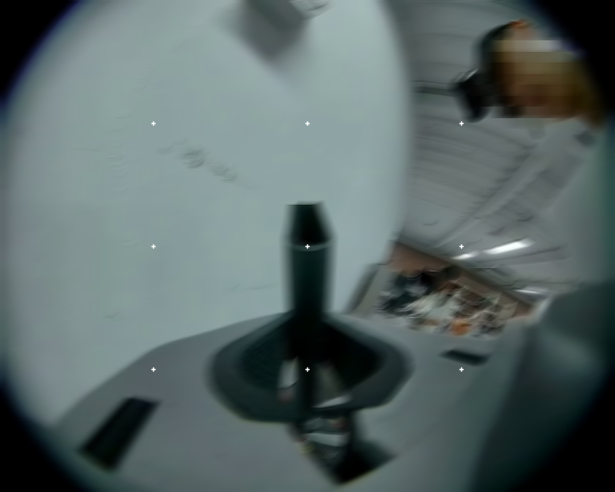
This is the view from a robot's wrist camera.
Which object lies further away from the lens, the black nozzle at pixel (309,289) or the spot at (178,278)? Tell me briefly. The spot at (178,278), I'd say.
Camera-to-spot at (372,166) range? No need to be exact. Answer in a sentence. Its depth is about 0.4 meters.
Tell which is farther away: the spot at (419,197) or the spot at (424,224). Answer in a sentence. The spot at (424,224) is the more distant one.
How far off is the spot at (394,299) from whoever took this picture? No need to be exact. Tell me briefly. About 2.8 meters.
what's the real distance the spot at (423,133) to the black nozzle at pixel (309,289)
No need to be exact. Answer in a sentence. My estimate is 2.3 meters.
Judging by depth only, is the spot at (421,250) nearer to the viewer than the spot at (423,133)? No
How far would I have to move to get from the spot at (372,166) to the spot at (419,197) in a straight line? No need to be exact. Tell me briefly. 3.2 meters or so.
